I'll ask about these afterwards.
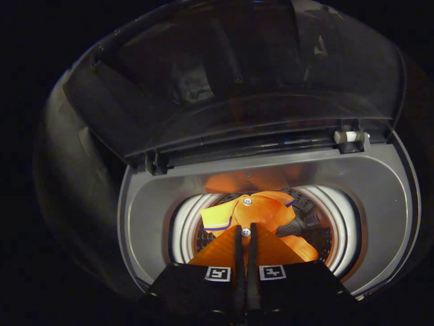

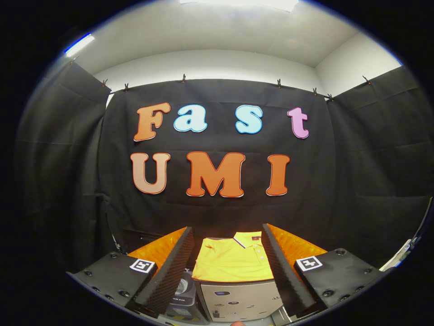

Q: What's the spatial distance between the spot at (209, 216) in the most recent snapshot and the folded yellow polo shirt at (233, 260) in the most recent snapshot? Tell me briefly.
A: Approximately 19.6 inches.
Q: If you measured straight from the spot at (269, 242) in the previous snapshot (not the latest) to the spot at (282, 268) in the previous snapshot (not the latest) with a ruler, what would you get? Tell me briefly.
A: They're about 1.7 inches apart.
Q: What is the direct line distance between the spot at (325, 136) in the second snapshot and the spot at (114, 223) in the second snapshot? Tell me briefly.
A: Best guess: 76.2 inches.
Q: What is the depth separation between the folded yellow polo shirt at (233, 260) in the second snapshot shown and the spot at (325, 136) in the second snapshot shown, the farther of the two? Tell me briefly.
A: Just about 23.2 inches.
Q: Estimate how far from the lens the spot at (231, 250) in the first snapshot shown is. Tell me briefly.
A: Estimated at 3.8 inches.
